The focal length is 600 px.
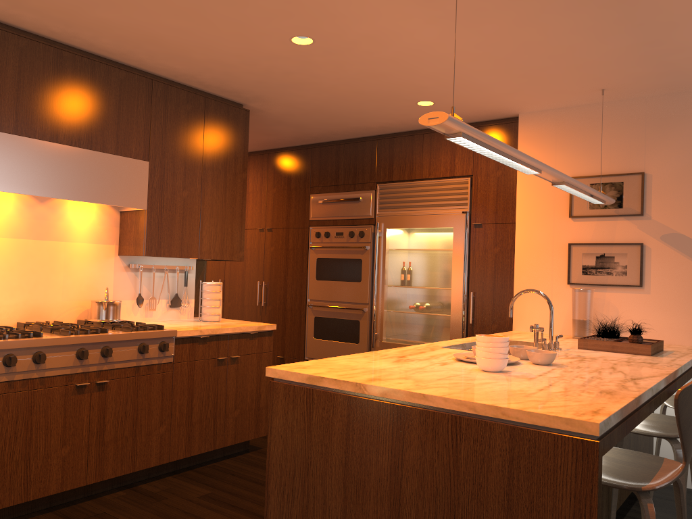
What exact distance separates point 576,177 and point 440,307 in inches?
58.7

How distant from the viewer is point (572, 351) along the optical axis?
334 cm

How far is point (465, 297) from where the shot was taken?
489 centimetres

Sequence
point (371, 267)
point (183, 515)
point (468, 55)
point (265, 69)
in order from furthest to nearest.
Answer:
point (371, 267) → point (265, 69) → point (468, 55) → point (183, 515)

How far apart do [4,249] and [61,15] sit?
1.38 meters

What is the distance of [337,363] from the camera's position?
2.59m

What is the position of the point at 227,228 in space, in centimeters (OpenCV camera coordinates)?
(-89, -23, 450)

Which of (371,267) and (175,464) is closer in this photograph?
(175,464)

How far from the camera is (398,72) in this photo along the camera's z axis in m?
3.80

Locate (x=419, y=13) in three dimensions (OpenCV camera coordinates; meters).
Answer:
(0.36, -1.21, 2.93)

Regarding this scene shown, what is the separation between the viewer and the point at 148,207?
3.94 meters

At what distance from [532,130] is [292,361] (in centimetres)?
312

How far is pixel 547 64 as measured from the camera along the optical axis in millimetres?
3567

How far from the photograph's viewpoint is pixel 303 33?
3235 mm

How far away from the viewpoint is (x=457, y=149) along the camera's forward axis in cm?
499

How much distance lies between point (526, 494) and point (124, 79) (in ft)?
11.0

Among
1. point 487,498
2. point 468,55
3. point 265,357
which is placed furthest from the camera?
point 265,357

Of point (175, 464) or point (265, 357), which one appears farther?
point (265, 357)

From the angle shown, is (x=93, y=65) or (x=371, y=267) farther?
(x=371, y=267)

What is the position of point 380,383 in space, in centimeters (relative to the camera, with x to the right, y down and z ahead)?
(12, 44, 214)

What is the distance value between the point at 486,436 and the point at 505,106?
10.5 ft

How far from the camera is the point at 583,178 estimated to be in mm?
4324

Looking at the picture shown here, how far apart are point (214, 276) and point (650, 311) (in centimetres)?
443
